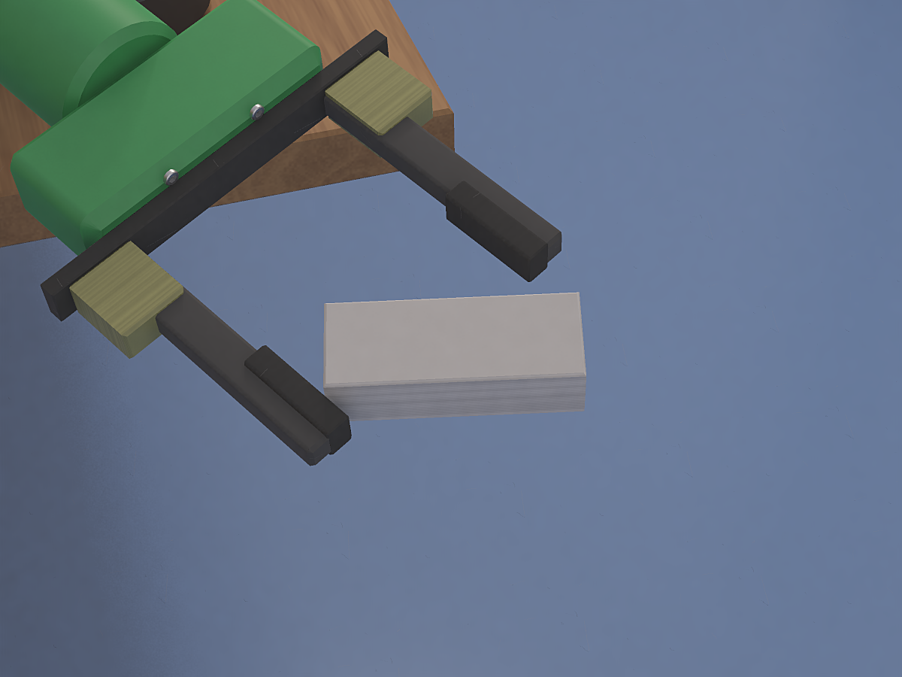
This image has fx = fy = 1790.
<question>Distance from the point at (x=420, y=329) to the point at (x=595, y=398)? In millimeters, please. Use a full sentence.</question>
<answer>The distance from the point at (x=595, y=398) to the point at (x=420, y=329) is 1292 mm.</answer>
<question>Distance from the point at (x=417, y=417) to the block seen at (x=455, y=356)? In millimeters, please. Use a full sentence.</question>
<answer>The distance from the block seen at (x=455, y=356) to the point at (x=417, y=417) is 23 mm.</answer>
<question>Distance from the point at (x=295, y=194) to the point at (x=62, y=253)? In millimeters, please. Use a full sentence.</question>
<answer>The distance from the point at (x=62, y=253) to the point at (x=295, y=194) is 271 mm.</answer>
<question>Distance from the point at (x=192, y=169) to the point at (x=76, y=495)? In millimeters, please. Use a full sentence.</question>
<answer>The distance from the point at (x=76, y=495) to the point at (x=192, y=169) is 1201 mm.</answer>
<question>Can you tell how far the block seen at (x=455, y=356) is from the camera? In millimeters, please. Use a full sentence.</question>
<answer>In camera coordinates, the block seen at (x=455, y=356) has a depth of 489 mm.</answer>
